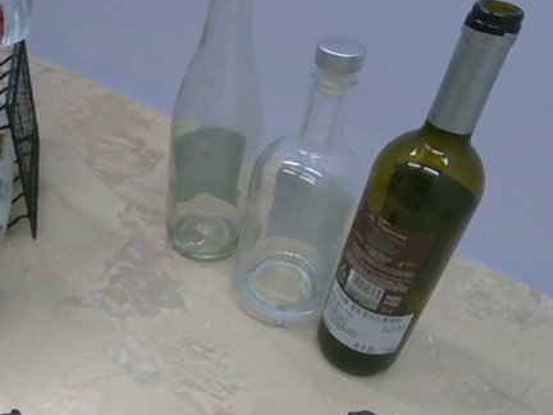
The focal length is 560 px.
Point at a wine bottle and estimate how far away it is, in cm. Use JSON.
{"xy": [426, 182], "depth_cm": 34.8}
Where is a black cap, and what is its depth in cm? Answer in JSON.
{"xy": [494, 17], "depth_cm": 29.3}
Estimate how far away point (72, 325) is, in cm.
49.8
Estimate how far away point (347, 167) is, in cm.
43.3
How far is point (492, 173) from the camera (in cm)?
55.7
